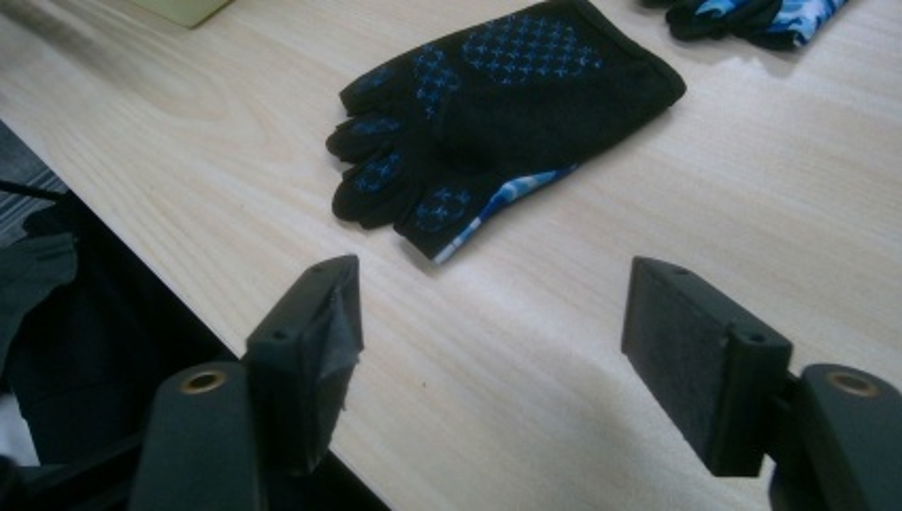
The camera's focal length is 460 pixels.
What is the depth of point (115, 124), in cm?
20.6
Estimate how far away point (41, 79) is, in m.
0.232
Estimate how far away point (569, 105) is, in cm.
16.8
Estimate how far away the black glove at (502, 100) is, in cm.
18.3
